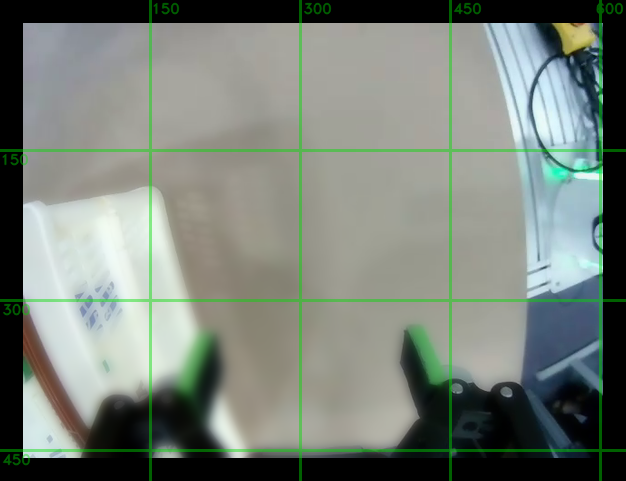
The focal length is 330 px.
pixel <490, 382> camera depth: 34.5 cm.
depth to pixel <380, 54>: 26.8 cm.
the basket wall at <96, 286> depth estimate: 19.3 cm.
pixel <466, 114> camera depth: 27.8 cm.
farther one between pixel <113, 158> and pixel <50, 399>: Pixel <113, 158>.
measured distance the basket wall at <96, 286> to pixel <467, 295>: 33.9 cm.
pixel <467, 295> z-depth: 31.9 cm.
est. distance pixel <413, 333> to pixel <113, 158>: 33.3 cm.
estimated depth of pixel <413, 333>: 12.3 cm.
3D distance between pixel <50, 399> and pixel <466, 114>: 39.7 cm.
